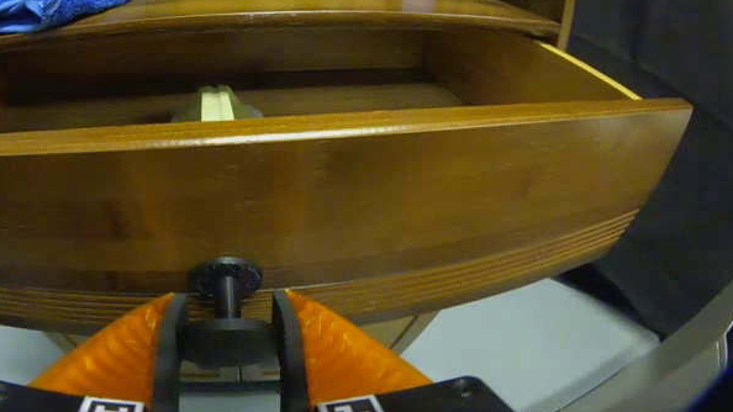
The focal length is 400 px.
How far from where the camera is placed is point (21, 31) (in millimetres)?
149

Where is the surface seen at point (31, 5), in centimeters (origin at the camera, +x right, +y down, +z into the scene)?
(-17.3, -12.1, 13.4)

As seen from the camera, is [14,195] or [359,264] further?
[359,264]

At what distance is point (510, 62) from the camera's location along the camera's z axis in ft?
0.972

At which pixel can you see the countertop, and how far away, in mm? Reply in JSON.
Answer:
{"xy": [286, 1], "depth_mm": 227}

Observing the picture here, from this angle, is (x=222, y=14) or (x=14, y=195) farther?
(x=222, y=14)

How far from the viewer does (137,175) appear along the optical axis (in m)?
0.105

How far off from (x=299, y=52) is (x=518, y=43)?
8.36 inches

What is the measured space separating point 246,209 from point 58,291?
0.300 feet

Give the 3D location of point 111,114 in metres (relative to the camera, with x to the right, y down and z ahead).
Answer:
(-0.219, -0.088, 0.292)

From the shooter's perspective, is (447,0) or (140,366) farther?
(447,0)

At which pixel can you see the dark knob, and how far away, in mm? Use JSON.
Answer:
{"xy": [226, 283], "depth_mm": 132}

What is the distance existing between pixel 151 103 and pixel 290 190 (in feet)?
0.897

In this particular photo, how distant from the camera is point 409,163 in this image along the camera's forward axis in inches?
5.26

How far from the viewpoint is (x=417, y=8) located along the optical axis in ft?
0.797

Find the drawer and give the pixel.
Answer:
(225, 184)

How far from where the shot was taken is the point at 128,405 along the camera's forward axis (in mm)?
64

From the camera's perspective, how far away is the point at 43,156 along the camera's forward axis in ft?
0.296

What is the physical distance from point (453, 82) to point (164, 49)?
28.7 centimetres

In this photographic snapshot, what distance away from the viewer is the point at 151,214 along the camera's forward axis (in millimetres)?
115
